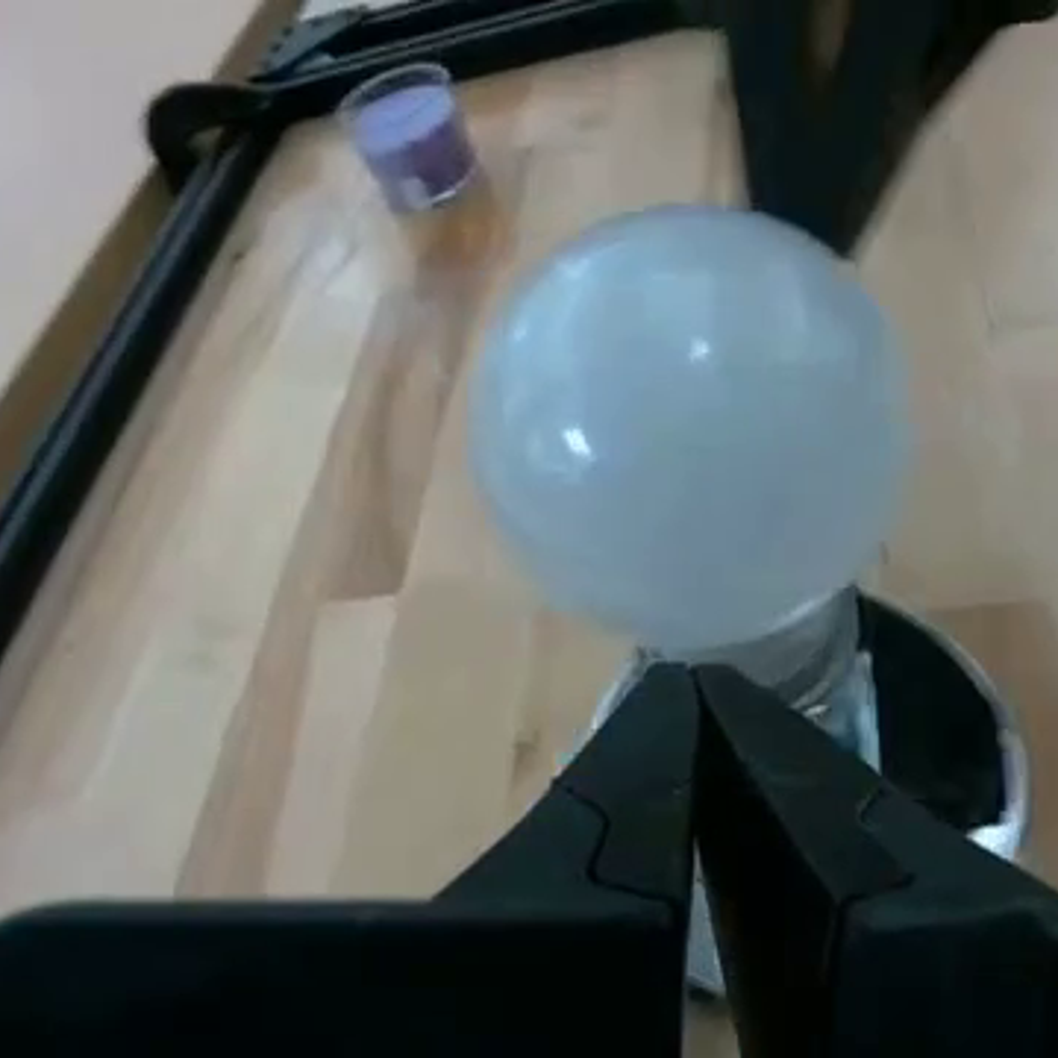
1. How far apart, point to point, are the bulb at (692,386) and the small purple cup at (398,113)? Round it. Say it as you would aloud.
fourteen inches
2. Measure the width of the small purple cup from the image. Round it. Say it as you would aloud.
two inches
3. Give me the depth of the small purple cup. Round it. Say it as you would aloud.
seventeen inches
